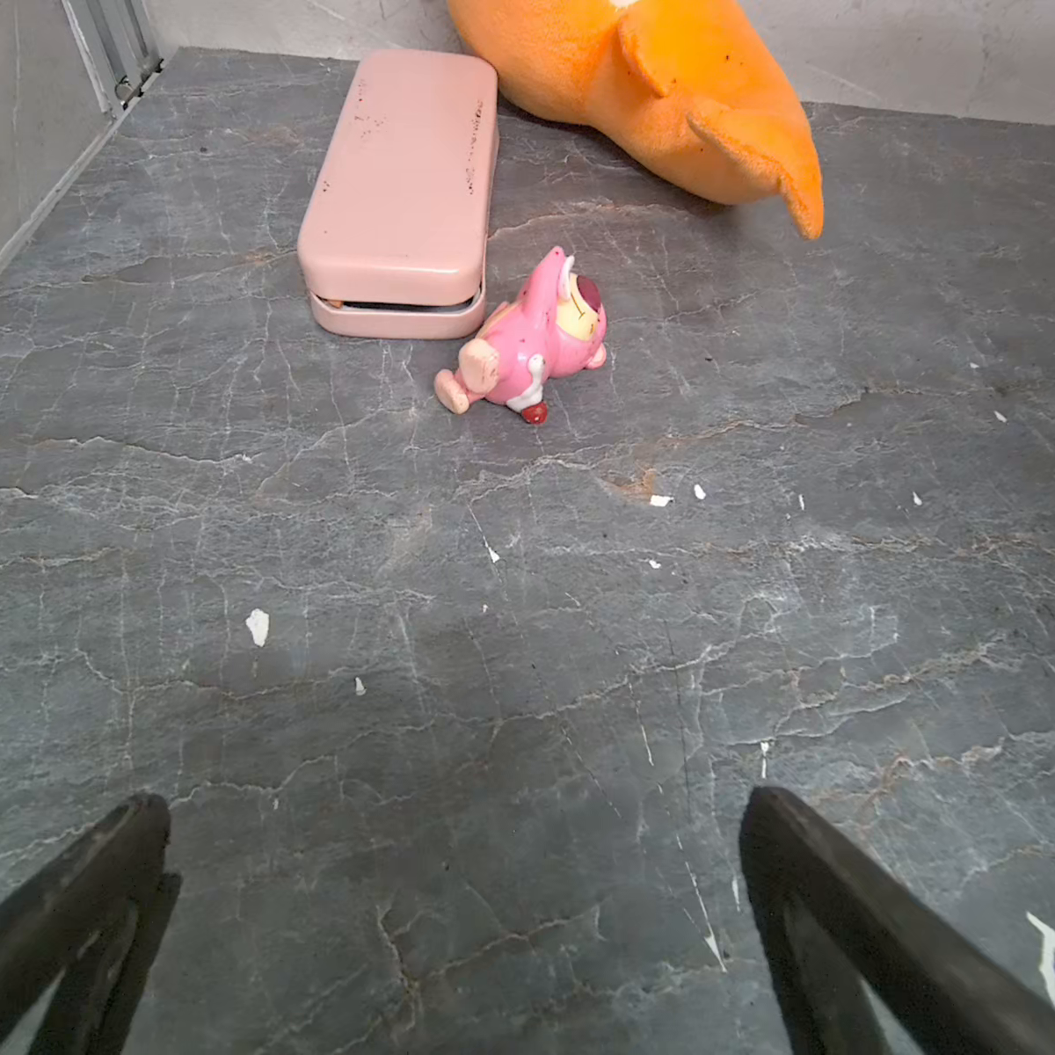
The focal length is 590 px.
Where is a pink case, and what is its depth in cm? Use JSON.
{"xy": [391, 247], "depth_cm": 20.9}
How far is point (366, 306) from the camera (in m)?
0.215
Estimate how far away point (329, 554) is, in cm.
17.9
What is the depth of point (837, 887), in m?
0.071
